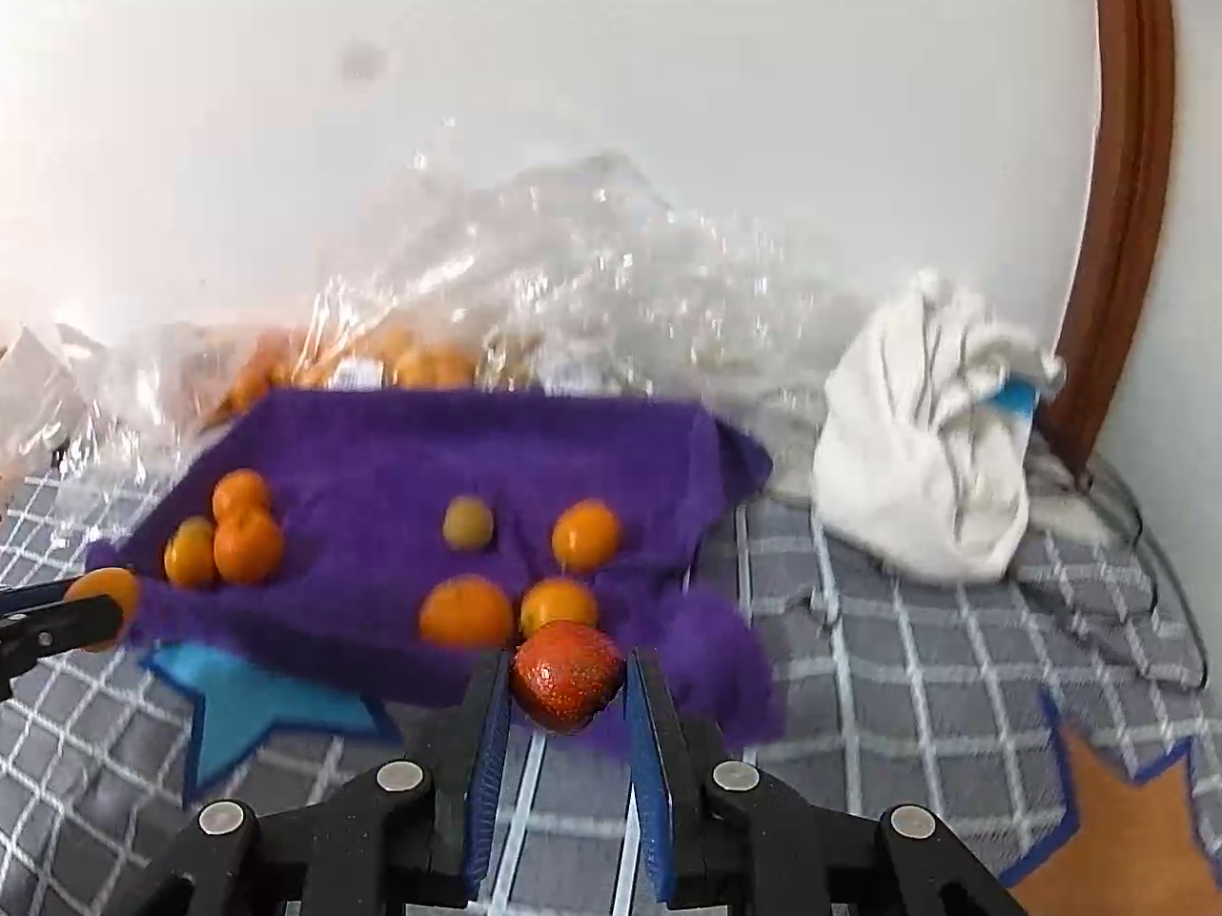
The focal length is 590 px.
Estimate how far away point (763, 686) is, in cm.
22.0
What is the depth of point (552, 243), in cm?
42.3
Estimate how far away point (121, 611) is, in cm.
18.1
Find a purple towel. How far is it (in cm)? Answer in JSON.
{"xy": [362, 471], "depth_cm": 37.7}
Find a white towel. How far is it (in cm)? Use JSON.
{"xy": [918, 475], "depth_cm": 24.8}
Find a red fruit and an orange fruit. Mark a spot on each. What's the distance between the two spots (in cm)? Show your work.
Red fruit: pixel (568, 668), depth: about 10.9 cm
Orange fruit: pixel (468, 613), depth: about 24.3 cm
Gap across the image: about 4.3 cm
Depth gap = 24.3 - 10.9 = 13.4 cm
Straight-line distance = sqrt(gap across the image^2 + depth gap^2) = sqrt(4.3^2 + 13.4^2) = 14.1 cm
